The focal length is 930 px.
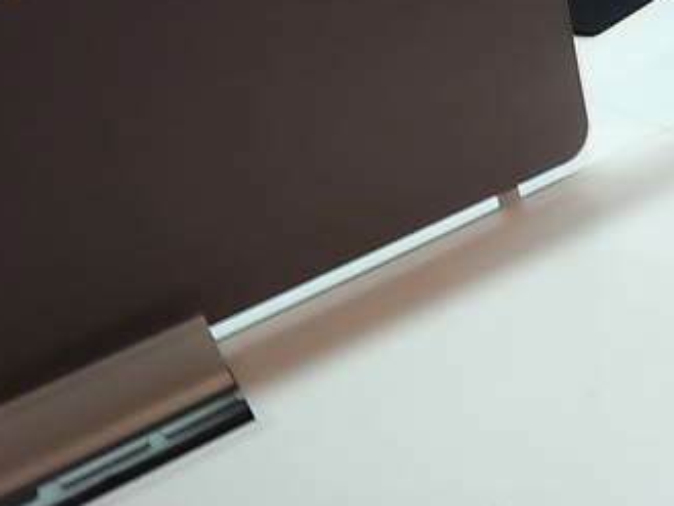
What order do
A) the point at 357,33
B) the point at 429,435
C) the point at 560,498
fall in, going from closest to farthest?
the point at 560,498
the point at 429,435
the point at 357,33

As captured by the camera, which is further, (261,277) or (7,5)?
(261,277)

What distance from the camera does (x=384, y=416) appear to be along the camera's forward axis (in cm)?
69.6

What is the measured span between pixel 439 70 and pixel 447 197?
0.124 metres

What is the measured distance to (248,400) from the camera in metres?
0.770

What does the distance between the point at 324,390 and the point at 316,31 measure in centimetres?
29.3

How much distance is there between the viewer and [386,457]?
2.153ft

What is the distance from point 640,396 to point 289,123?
366 millimetres

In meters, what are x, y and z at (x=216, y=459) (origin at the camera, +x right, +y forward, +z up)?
(-0.088, 0.716, -0.153)

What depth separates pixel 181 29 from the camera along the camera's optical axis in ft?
2.412

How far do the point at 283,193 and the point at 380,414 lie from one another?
0.729 ft

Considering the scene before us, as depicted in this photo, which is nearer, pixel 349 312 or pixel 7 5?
pixel 7 5

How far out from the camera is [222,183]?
2.599 ft

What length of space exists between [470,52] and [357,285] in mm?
240

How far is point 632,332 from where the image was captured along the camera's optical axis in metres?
0.684

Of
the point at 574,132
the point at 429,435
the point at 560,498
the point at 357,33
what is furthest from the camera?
the point at 574,132

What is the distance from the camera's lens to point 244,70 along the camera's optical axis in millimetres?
764

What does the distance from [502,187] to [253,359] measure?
11.42 inches

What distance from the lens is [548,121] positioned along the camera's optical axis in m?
0.889

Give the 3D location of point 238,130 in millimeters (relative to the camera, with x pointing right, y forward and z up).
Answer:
(-80, 780, 101)

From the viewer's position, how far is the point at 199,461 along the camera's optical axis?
2.364ft

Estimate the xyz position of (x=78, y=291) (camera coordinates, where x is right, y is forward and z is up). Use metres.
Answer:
(-0.204, 0.785, -0.031)

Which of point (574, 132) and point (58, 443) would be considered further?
point (574, 132)
